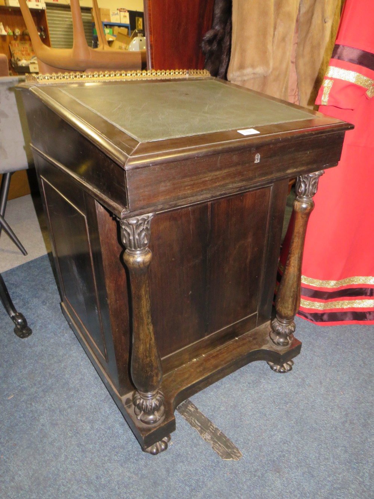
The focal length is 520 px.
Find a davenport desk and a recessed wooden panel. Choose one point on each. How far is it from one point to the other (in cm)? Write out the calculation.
Davenport desk: at (174, 226), depth ≈ 116.0 cm
Recessed wooden panel: at (74, 261), depth ≈ 129.5 cm
Offset in the image plane ≈ 26.7 cm
Depth offset = 129.5 - 116.0 = 13.5 cm
Distance = sqrt(offset in the image plane^2 + depth offset^2) = sqrt(26.7^2 + 13.5^2) = 29.9 cm
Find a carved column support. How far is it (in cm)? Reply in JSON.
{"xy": [142, 321], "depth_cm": 107.3}
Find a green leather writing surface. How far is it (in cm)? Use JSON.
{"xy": [181, 106], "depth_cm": 110.1}
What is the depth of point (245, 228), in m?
1.281
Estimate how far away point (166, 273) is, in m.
1.206
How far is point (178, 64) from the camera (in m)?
1.638
